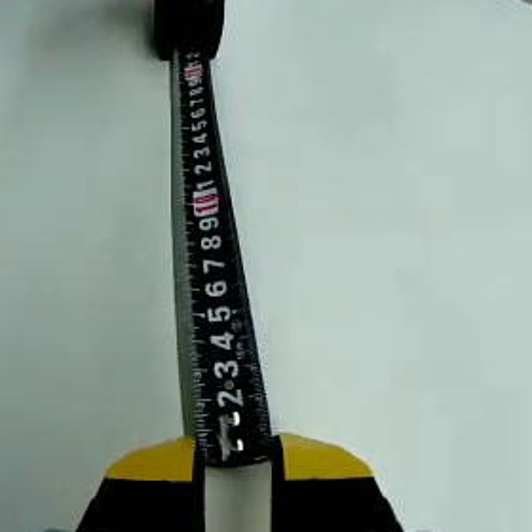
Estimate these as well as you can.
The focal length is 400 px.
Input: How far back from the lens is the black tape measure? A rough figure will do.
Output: 14 cm
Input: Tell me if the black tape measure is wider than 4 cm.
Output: no
